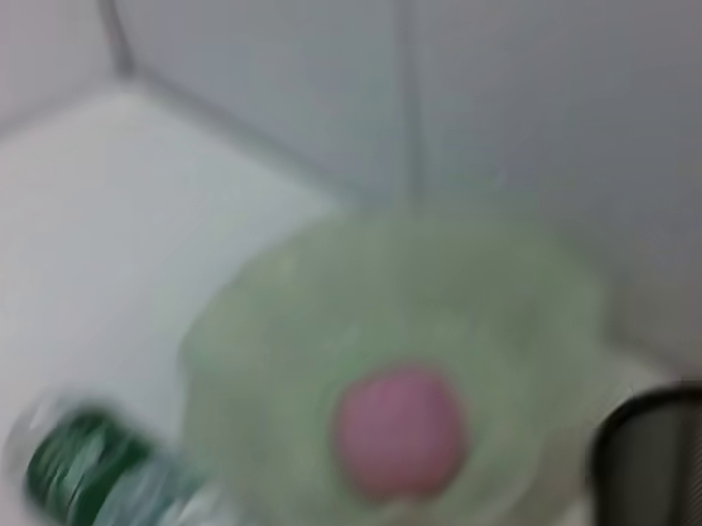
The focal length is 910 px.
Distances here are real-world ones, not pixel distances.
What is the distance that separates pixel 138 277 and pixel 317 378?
17.2 cm

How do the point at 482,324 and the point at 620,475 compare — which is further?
the point at 482,324

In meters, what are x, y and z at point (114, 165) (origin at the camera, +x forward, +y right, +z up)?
(0.721, -0.187, 0.077)

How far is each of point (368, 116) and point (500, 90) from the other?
0.12m

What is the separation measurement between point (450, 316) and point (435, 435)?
0.11m

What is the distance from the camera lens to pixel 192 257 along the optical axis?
2.017 ft

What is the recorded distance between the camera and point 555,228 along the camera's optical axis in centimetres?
48.6

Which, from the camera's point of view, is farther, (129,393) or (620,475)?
(129,393)

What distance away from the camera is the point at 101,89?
821mm

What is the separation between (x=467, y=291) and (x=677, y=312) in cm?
11.3

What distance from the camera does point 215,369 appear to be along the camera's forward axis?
0.46m

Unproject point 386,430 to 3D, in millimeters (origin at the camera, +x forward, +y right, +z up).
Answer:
(416, 16, -77)

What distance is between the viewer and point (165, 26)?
29.03 inches

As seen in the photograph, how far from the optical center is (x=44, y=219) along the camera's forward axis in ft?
2.22

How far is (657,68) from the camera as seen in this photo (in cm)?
38.6

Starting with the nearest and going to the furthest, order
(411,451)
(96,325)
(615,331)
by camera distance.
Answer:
(411,451), (615,331), (96,325)

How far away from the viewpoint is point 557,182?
46.8cm

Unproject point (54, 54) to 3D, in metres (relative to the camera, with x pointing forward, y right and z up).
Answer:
(0.794, -0.257, 0.181)

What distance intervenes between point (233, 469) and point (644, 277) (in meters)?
0.22

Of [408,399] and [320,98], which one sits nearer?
[408,399]

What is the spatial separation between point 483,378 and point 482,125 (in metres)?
0.14

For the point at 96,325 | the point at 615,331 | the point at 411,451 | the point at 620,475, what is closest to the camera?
the point at 620,475

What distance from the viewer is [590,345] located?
42.5 cm
